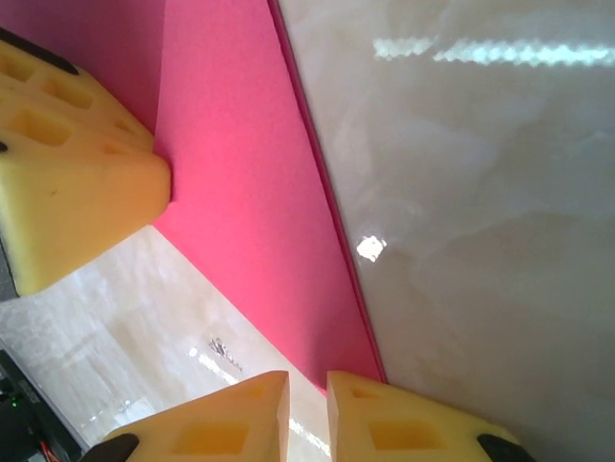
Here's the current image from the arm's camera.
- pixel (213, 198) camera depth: 0.095 m.
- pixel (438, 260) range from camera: 0.065 m.
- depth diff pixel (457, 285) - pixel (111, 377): -0.145 m.
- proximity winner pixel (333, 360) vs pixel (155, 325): Pixel (333, 360).
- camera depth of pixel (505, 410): 0.066 m.
